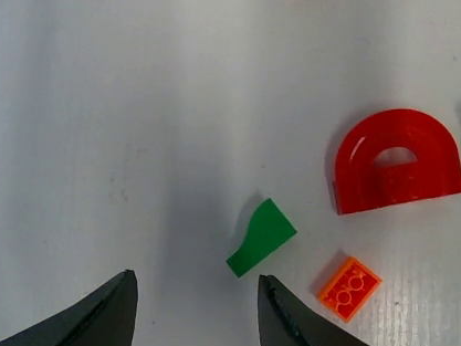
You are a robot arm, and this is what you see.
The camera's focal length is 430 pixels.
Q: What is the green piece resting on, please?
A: A pale grey surface.
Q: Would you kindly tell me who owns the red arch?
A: I'm sorry, but I can't tell from the photo who owns it.
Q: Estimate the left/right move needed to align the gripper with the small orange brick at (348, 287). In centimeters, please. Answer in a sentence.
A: The arm's lateral step to align the jaws with the small orange brick at (348, 287) is 6.4cm right.
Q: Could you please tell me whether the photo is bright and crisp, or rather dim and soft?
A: It is rather dim and a little soft.
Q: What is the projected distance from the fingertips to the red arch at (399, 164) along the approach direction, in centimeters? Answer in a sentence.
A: Projected onto the approach axis, the distance from the fingertips to the red arch at (399, 164) comes to 5.8cm.
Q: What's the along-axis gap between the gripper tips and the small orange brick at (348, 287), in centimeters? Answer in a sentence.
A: Along the tool axis, the small orange brick at (348, 287) sits beyond the tool tip by 1.9cm.
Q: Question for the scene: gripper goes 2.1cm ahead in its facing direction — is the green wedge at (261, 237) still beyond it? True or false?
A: True
